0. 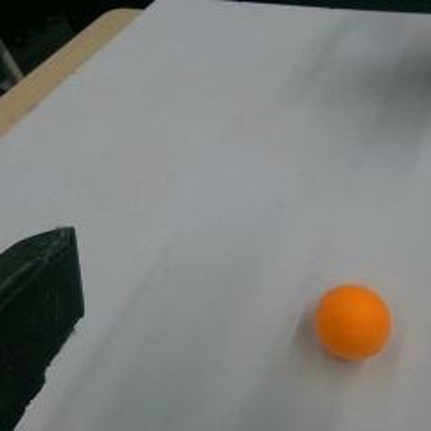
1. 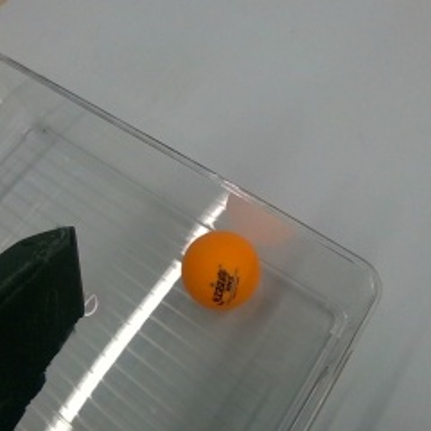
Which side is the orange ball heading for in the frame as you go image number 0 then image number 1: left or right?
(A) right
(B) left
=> B
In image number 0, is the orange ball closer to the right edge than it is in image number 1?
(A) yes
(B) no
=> A
